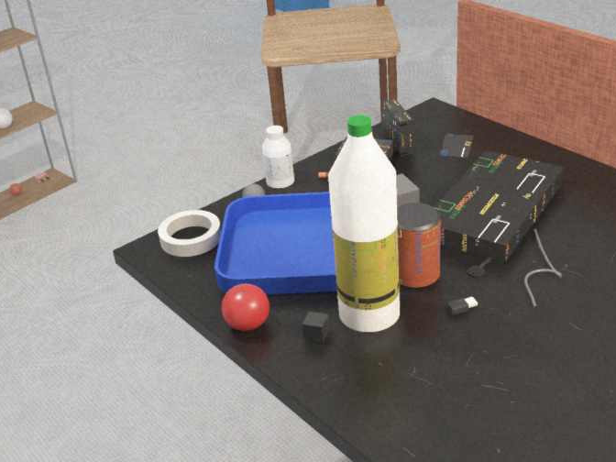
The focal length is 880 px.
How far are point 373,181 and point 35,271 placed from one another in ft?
5.990

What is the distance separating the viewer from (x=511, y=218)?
1387mm

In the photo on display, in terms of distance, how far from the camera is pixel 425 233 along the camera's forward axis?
1255mm

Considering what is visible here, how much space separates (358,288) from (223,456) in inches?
37.57

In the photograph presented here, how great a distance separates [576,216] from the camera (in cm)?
143.5

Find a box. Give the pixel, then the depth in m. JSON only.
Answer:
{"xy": [496, 203], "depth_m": 1.425}

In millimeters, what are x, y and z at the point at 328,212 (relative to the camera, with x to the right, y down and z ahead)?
(35, -32, 1502)

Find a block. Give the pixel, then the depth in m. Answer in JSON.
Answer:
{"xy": [315, 326], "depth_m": 1.215}

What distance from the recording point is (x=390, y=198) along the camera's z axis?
3.726ft

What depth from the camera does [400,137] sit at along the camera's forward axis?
1.623m

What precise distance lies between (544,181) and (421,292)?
332 mm

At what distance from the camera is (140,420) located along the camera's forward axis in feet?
6.954

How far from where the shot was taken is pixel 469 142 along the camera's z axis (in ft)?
5.475

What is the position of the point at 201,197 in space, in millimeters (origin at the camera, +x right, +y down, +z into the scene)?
(-361, -113, 2963)

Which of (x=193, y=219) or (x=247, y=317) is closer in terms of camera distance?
(x=247, y=317)

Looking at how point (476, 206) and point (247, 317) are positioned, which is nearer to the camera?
point (247, 317)

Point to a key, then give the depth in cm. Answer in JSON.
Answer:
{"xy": [478, 269], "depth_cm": 133.3}

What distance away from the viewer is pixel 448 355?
1.187m

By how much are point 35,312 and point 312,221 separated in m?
1.319
